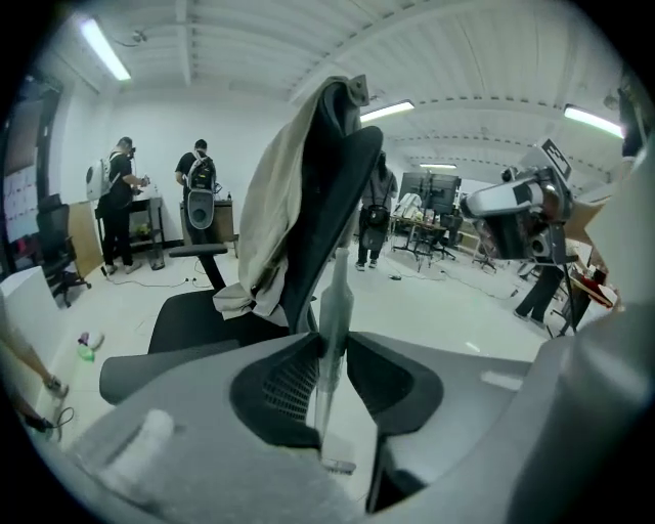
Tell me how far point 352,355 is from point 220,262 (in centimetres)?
215.6

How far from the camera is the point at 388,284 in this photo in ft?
5.788

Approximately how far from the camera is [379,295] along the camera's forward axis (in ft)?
4.968

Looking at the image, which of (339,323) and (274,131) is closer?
(339,323)

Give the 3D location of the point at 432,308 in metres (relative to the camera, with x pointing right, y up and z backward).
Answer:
(1.034, -0.504, -1.353)

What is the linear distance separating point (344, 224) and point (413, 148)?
517.5 centimetres

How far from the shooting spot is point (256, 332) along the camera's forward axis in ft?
1.460

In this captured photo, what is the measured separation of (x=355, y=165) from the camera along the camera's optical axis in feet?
0.753

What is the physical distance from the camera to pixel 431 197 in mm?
2475

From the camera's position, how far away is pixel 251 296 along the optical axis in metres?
0.522

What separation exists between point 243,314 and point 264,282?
0.581 feet

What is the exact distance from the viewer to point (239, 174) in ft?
7.149

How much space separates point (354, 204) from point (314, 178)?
0.370 ft

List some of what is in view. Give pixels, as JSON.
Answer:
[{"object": "glass bottle", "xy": [334, 293]}]

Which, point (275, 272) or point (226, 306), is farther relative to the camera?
point (226, 306)

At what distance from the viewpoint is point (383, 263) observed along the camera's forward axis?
7.838 feet

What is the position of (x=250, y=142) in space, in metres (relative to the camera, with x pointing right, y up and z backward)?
(-1.330, 1.945, -2.060)

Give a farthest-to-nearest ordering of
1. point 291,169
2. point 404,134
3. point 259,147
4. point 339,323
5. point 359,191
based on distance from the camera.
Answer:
point 404,134 → point 259,147 → point 291,169 → point 359,191 → point 339,323
